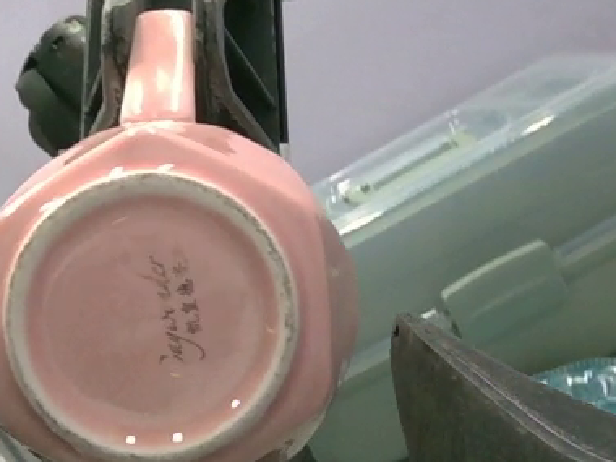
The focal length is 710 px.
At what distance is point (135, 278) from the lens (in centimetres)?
11.2

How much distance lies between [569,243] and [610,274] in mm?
42

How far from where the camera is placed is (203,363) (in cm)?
11.2

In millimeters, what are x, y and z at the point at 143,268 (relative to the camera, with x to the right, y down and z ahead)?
(-27, 6, 112)

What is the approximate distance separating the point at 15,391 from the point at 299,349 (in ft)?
0.15

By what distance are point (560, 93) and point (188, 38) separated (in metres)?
0.51

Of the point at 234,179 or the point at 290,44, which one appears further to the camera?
the point at 290,44

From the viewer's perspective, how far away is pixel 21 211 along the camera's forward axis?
11.1 centimetres

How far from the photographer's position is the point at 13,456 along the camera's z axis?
0.74 meters

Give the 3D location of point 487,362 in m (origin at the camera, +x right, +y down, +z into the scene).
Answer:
(0.028, 0.021, 0.119)

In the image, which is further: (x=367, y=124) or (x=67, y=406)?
(x=367, y=124)

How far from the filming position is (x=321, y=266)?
0.385 feet

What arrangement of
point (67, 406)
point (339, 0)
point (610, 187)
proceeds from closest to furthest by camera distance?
point (67, 406) < point (610, 187) < point (339, 0)

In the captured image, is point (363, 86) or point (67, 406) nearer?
point (67, 406)

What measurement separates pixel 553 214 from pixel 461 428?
0.50m

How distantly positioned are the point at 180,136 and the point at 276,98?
127 mm

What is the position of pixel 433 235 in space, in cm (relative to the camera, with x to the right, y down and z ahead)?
(9.5, 0.4, 56.9)

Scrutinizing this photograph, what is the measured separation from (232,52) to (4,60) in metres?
0.59

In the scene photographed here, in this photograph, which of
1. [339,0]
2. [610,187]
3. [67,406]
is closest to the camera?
[67,406]

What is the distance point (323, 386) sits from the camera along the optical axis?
116 millimetres

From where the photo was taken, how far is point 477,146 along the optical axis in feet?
1.92

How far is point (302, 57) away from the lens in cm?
72.6

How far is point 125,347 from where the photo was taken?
4.38 inches
